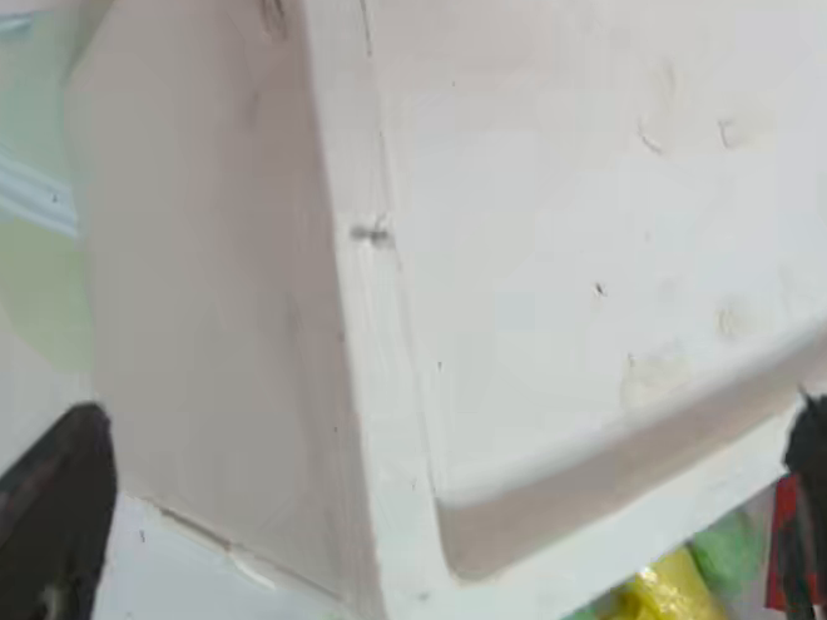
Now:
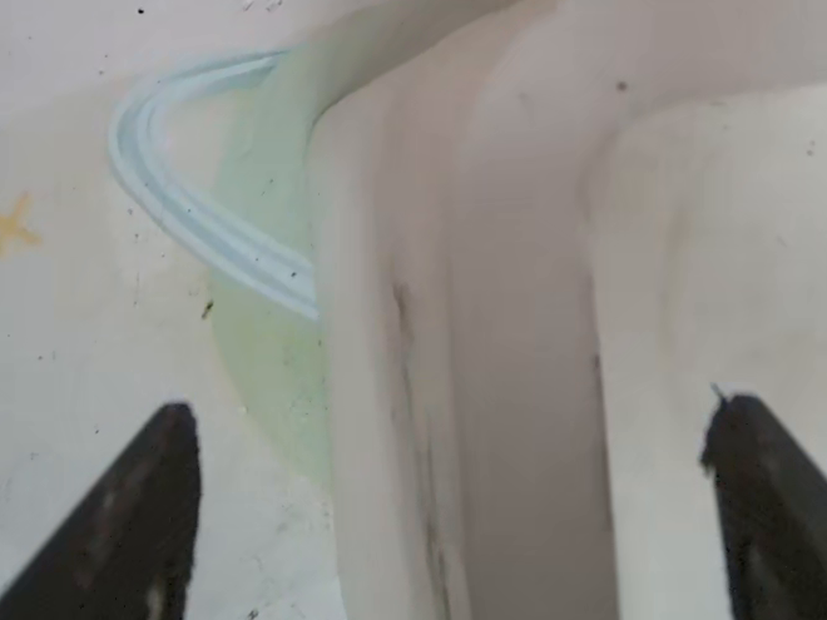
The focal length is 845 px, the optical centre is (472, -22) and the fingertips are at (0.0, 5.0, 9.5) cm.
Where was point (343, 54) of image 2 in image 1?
[94, 16]
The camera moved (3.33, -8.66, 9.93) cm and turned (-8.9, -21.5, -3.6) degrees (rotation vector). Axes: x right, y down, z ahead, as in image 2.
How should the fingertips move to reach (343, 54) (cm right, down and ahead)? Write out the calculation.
Same point in image 1: (94, 16)
Lens distortion: small
Corrected for the turn = (94, 16) rotated by (8.9, 21.5, 3.6) degrees = (435, -127)
Parallax in y = -127 - 54 = -181 px
Pixels from centre = -127 - (-22) = -105 px
Depth = (focal length * move down - pixels from centre * move ahead) / parallax = (845 * (-8.66) - (-105) * 9.93) / (-181) = (-7317.7 - (-1042.65)) / (-181) = -6275.05 / (-181) = 34.7 cm
Right of the camera: about -5.3 cm
Down from the camera: about 2.9 cm
From the fingertips = (right, down, depth) - fingertips = (-5.3, 2.9, 34.7) - (0.0, 5.0, 9.5) = (-5.3, -2.1, 25.2) cm
Between the fingers? no
